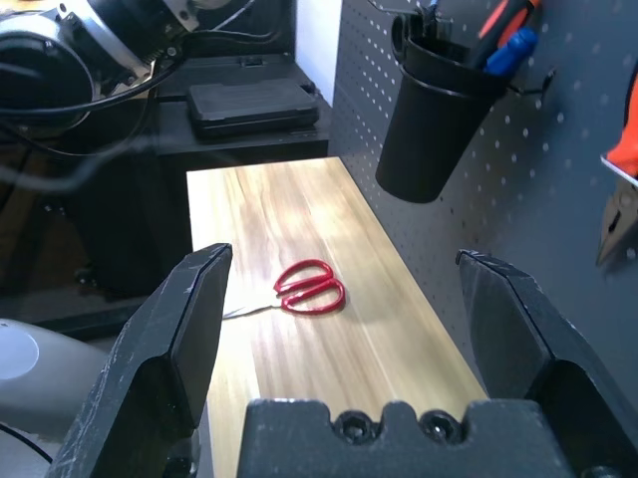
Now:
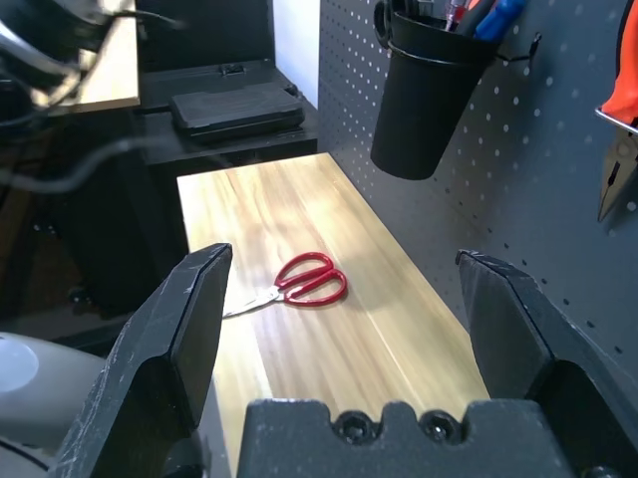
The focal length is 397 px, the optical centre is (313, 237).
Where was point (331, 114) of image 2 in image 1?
[344, 119]
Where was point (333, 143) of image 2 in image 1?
[344, 148]
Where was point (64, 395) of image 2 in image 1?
[59, 386]
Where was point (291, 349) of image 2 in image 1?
[284, 356]
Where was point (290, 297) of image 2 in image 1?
[287, 303]
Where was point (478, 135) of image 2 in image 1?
[486, 162]
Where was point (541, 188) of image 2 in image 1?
[544, 223]
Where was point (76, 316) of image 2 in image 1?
[81, 297]
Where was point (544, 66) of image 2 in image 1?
[556, 102]
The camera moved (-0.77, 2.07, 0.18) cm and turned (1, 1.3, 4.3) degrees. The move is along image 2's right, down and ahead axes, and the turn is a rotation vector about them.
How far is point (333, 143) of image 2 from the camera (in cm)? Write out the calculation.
In image 1: (344, 148)
Lens distortion: small
With the camera's turn undone = (344, 148) rotated by (-1, -1.3, -4.3) degrees = (328, 154)
Disparity in y = 154 - 143 = 11 px
Pixels from centre = 154 - 237 = -83 px
Depth = (focal length * move down - pixels from centre * move ahead) / disparity = (397 * 2.07 - (-83) * 0.18) / 11 = (821.79 - (-14.94)) / 11 = 836.73 / 11 = 76.1 cm
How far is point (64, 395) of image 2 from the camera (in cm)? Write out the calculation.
In image 1: (59, 386)
Lens distortion: small
With the camera's turn undone = (59, 386) rotated by (-1, -1.3, -4.3) degrees = (57, 416)
Disparity in y = 416 - 395 = 21 px
Pixels from centre = 416 - 237 = 179 px
Depth = (focal length * move down - pixels from centre * move ahead) / disparity = (397 * 2.07 - 179 * 0.18) / 21 = (821.79 - 32.22) / 21 = 789.57 / 21 = 37.6 cm
